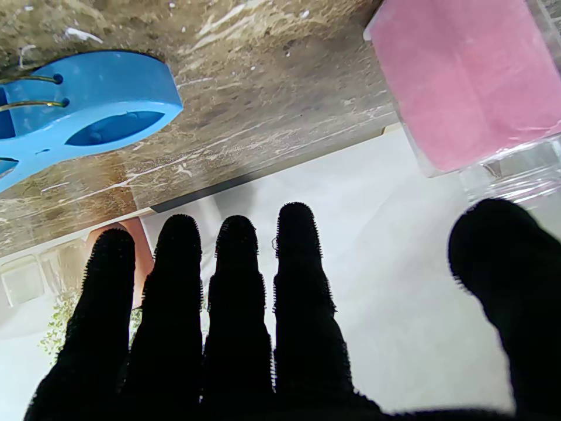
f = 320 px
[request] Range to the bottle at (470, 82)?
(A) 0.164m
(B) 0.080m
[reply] A
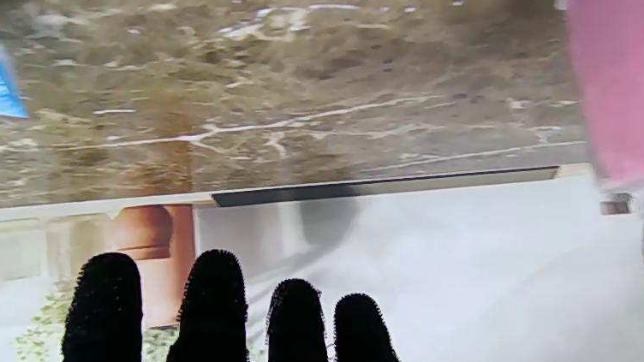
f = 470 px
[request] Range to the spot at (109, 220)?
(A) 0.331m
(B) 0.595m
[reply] B
